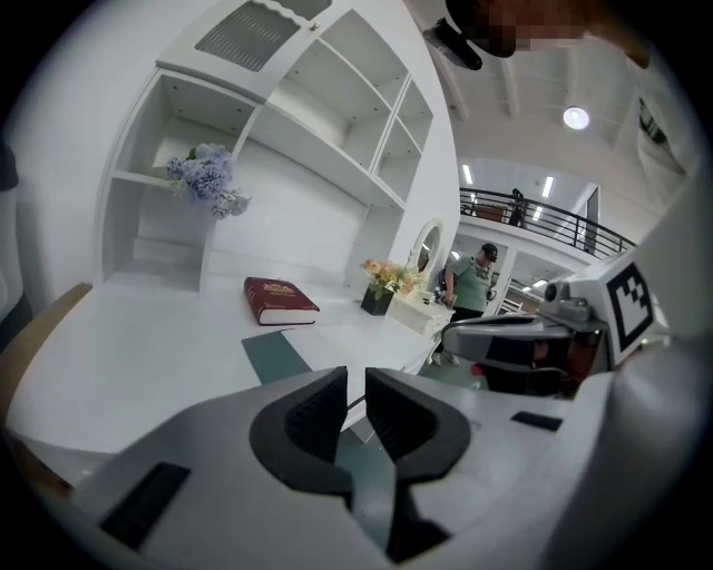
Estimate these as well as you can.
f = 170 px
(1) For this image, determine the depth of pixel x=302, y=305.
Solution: The depth of pixel x=302, y=305 is 0.427 m.
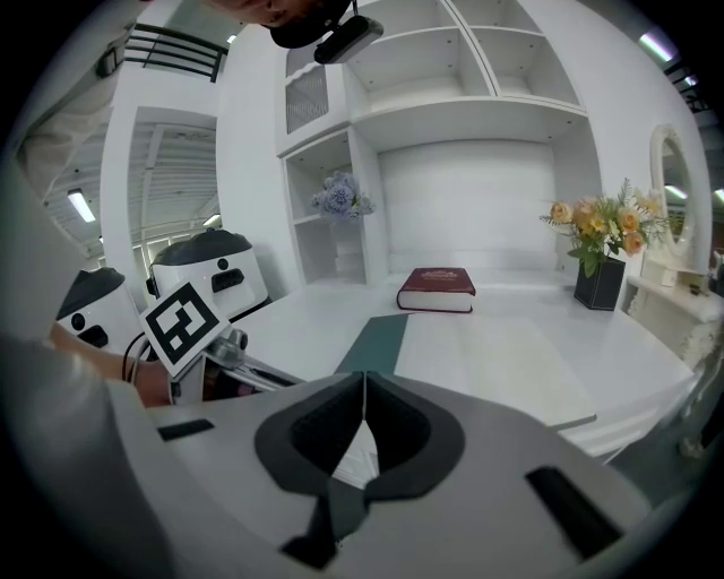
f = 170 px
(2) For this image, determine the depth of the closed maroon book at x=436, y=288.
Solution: The depth of the closed maroon book at x=436, y=288 is 0.338 m.
